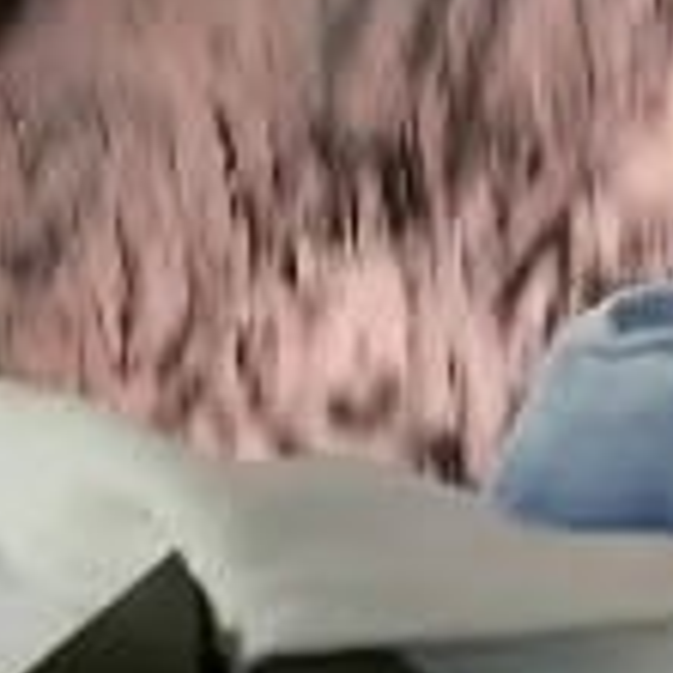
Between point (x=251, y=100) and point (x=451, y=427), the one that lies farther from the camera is point (x=251, y=100).
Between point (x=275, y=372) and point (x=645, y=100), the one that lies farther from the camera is point (x=275, y=372).
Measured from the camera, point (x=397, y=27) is 55 cm away.
